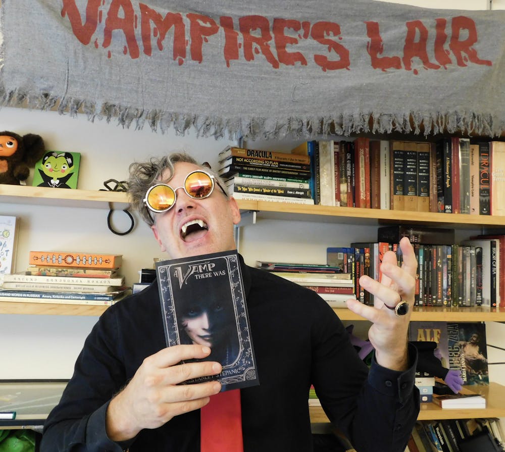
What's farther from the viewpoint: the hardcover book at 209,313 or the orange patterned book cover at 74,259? the orange patterned book cover
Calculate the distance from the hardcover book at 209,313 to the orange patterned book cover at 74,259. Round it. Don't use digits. fifty-six centimetres
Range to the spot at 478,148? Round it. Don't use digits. one hundred sixty-two centimetres
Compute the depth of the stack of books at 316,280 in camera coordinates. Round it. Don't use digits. one hundred fifty-two centimetres
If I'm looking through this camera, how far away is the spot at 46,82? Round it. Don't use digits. one hundred thirty-one centimetres
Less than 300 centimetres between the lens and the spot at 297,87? yes
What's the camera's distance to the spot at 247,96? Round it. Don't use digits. one hundred forty centimetres
